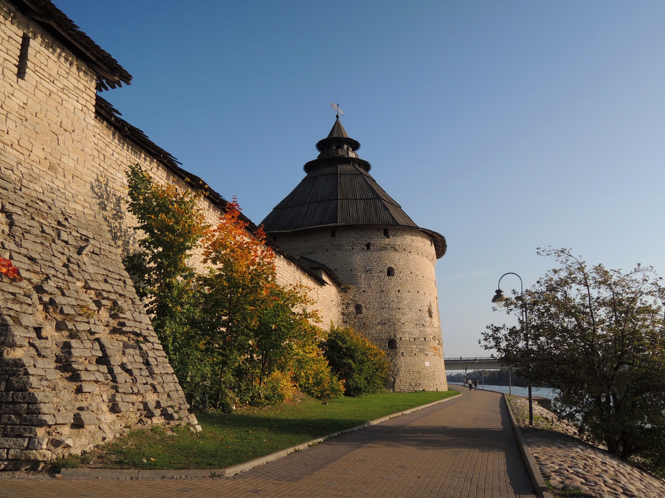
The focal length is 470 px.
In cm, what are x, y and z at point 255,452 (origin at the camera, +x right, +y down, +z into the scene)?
(-120, 316, 737)

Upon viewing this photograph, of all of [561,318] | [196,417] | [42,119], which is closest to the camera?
[42,119]

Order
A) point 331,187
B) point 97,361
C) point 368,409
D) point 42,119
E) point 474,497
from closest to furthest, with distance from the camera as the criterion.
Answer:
point 474,497, point 97,361, point 42,119, point 368,409, point 331,187

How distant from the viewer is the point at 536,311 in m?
12.0

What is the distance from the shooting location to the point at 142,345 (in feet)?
25.7

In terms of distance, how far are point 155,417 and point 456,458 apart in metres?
4.98

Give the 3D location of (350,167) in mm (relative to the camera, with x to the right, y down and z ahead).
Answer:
(1401, -6291, 36417)

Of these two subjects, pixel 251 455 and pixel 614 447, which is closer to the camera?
pixel 251 455

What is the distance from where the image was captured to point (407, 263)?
2997cm

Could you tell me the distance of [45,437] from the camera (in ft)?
18.0

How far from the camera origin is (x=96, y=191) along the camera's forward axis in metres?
10.4

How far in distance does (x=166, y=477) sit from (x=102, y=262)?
4072 millimetres

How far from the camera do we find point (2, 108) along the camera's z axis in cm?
733

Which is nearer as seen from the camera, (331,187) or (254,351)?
(254,351)

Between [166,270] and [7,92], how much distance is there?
468cm

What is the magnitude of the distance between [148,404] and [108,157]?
6315 mm

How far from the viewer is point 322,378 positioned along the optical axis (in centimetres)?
1779

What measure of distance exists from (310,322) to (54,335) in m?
16.5

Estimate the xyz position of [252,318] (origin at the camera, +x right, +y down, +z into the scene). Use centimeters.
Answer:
(-203, 176, 1197)

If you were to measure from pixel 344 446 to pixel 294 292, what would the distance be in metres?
5.55

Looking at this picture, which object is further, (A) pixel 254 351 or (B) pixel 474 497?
(A) pixel 254 351

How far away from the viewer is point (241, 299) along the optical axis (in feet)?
39.1

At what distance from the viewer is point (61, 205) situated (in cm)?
807
